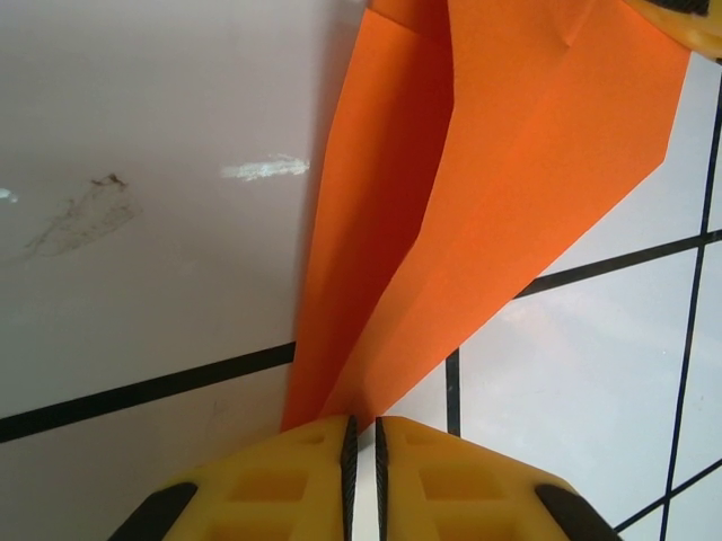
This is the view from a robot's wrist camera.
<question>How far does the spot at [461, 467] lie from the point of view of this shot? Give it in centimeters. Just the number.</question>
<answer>7</answer>
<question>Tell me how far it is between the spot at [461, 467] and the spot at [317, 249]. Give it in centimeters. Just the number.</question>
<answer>4</answer>
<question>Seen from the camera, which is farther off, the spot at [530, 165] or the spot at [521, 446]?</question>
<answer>spot at [521, 446]</answer>
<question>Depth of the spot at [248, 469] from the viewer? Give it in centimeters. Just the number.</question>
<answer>7</answer>
